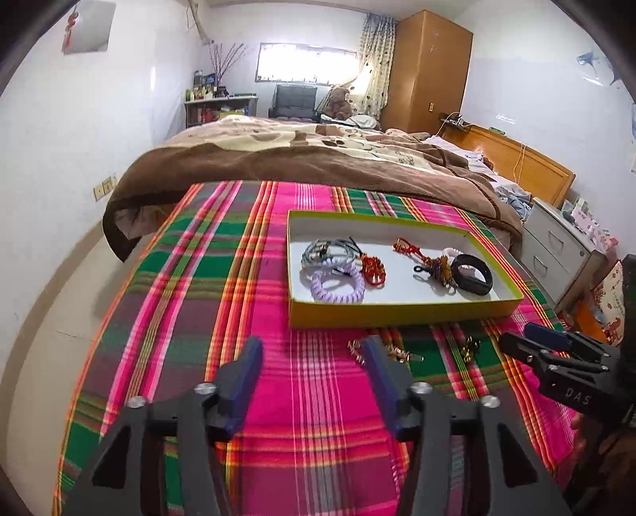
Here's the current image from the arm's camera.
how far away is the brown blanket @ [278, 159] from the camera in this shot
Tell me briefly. From the viewpoint of this photo, the brown blanket @ [278, 159] is 0.730 m away.
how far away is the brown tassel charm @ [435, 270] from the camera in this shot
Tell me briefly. From the viewpoint of this photo, the brown tassel charm @ [435, 270] is 0.257 m away.
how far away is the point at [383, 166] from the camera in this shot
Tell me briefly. From the viewpoint of this photo, the point at [383, 166] is 0.872 m away.
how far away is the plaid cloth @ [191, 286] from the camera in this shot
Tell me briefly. From the viewpoint of this photo, the plaid cloth @ [191, 286] is 0.215 m away.
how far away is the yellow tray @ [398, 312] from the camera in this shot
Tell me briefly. From the viewpoint of this photo, the yellow tray @ [398, 312] is 0.193 m away.
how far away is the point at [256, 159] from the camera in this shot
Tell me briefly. From the viewpoint of this photo, the point at [256, 159] is 0.695 m away.
